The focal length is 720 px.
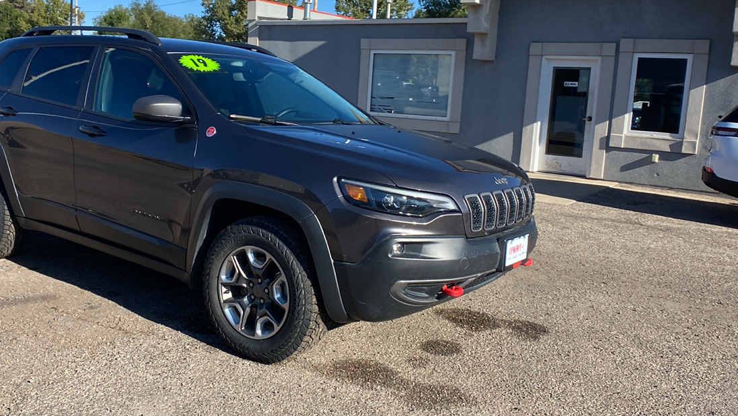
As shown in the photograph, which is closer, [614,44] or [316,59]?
[614,44]

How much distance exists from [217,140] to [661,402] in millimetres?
2692

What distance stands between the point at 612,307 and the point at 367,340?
2.01m

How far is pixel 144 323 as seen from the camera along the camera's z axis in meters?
4.38

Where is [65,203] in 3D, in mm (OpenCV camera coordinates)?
(-2034, -29, 4737)

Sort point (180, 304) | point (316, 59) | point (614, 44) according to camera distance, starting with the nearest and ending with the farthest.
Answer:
point (180, 304)
point (614, 44)
point (316, 59)

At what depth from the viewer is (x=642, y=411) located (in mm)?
3624

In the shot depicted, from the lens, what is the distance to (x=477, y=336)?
4533 mm

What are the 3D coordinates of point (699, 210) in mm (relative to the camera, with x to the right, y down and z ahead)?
(4506, 28, 10157)

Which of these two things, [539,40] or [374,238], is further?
[539,40]

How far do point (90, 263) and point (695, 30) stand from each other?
10152mm

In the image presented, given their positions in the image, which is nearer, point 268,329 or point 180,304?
point 268,329

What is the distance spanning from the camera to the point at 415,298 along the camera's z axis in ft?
12.0

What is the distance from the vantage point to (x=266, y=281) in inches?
150

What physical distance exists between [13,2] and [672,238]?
250 feet

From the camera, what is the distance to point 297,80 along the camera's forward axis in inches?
203

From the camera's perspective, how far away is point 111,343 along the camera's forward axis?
4.05 meters

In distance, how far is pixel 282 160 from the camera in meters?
3.75

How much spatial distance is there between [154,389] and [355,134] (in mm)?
1847

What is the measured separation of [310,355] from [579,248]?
3.91 metres

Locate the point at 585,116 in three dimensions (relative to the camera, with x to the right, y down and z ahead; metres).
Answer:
(3.78, -1.60, 12.83)

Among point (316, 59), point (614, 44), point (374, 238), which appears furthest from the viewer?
point (316, 59)

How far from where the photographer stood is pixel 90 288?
16.4 ft
